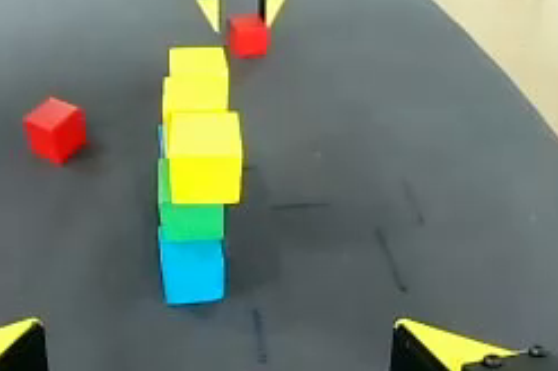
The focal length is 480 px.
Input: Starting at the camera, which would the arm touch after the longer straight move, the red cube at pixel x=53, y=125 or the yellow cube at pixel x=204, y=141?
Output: The red cube
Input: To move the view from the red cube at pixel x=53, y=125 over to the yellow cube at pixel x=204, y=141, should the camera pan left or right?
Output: Right
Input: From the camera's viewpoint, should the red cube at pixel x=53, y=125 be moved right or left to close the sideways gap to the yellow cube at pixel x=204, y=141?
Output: Right
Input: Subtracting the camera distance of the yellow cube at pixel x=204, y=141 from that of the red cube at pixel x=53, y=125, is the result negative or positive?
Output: Positive
